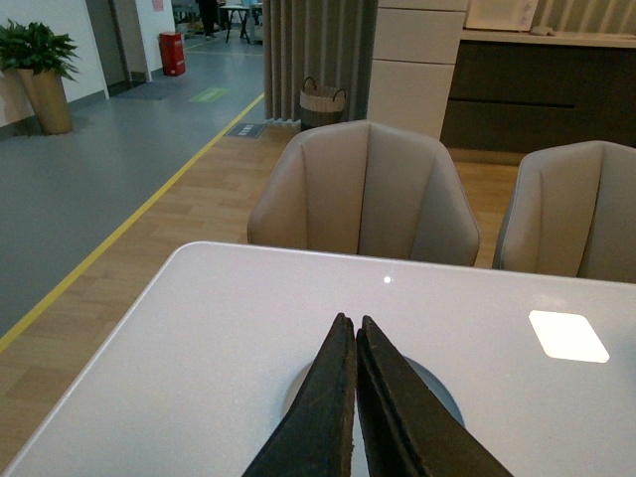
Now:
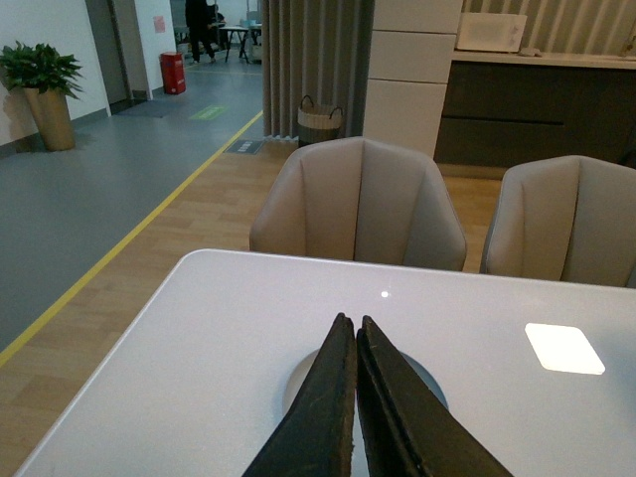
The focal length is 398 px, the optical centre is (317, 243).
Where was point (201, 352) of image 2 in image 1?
[192, 355]
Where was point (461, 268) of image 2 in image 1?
[473, 262]
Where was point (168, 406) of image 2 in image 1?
[155, 418]
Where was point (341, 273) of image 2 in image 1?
[344, 268]
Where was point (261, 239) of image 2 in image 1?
[260, 230]
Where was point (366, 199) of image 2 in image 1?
[371, 187]
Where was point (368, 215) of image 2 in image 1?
[373, 204]
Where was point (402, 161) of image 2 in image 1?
[411, 146]
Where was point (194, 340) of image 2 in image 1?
[185, 342]
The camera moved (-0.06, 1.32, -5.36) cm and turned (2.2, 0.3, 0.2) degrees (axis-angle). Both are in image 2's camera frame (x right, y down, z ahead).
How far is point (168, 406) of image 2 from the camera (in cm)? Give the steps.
Match in image 1: (155, 418)
Lens distortion: small
Corrected for the turn = (155, 418) rotated by (-2.2, -0.3, -0.2) degrees = (150, 438)
Shift in y = 438 − 406 = 32 px
Pixels from centre = 438 − 243 = 195 px
Depth = (focal length × move down − pixels from centre × move ahead) ÷ shift = (398 × 1.32 − 195 × (-5.36)) ÷ 32 = (525.36 − (-1045.2)) ÷ 32 = 1570.56 ÷ 32 = 49.1 cm
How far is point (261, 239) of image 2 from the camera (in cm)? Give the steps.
Match in image 1: (260, 230)
Lens distortion: small
Corrected for the turn = (260, 230) rotated by (-2.2, -0.3, -0.2) degrees = (258, 245)
Shift in y = 245 − 239 = 6 px, too small to triangulate
Depth by eye ≈ 85.1 cm
